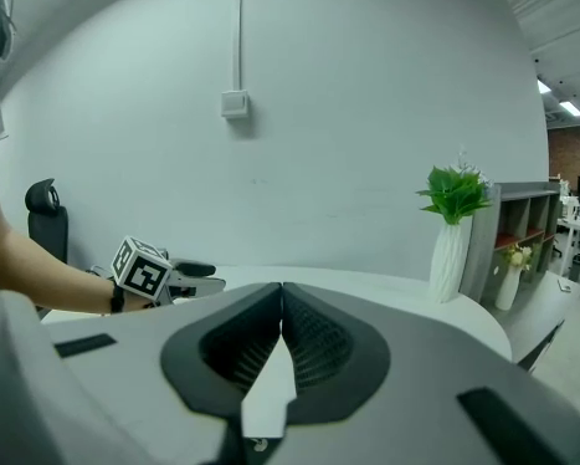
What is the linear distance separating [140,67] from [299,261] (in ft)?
3.42

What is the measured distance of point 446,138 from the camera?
55.7 cm

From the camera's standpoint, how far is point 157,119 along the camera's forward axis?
541 mm

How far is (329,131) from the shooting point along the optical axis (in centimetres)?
56.2

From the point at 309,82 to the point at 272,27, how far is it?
0.28 meters

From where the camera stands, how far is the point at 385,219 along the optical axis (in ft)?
2.15

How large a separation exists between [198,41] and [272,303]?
0.89m

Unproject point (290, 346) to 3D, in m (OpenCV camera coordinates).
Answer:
(0.000, 0.067, 0.106)

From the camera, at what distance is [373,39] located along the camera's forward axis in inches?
17.40

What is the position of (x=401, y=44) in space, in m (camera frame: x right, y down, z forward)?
(0.453, -0.711, 0.440)

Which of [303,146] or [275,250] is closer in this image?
[303,146]

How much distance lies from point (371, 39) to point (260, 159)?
64.5 centimetres

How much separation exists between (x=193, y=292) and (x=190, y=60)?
78.5cm

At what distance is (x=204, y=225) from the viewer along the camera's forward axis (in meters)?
0.67

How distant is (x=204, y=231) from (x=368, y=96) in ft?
2.56

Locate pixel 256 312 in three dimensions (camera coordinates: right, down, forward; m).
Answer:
(-0.016, 0.039, 0.090)

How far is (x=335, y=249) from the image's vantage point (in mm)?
689

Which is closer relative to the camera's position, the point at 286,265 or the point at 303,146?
the point at 303,146

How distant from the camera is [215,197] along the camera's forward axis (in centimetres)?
63.3

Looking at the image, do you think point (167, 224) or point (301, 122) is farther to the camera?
point (167, 224)

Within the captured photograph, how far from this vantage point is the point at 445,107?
0.52 meters
